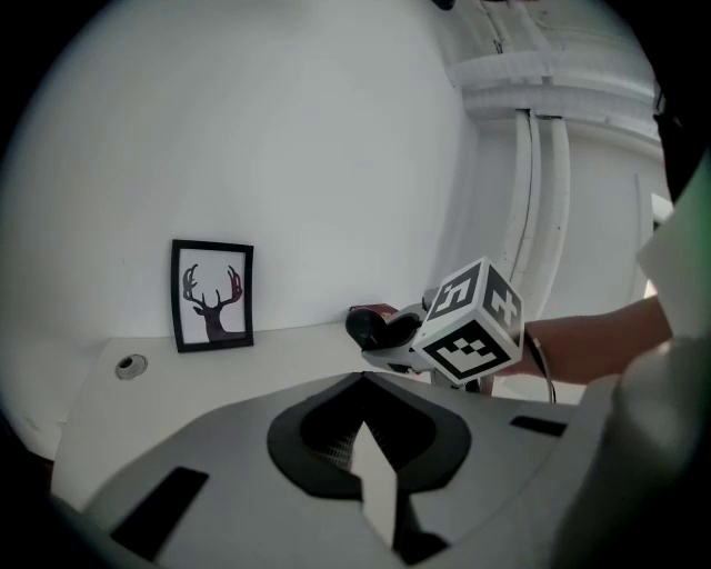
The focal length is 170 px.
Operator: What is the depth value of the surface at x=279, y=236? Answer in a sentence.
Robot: The surface at x=279, y=236 is at a depth of 32.4 centimetres.
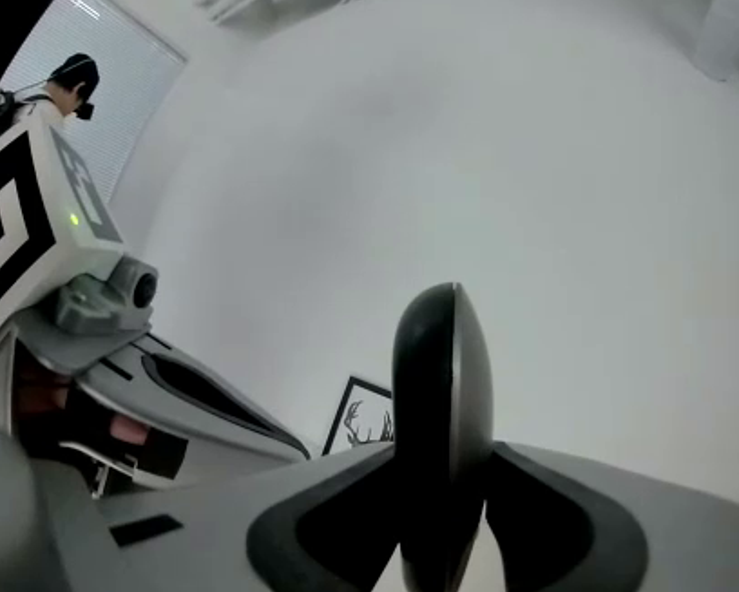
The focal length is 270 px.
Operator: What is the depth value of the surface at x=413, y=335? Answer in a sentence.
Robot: The surface at x=413, y=335 is at a depth of 8.6 centimetres.
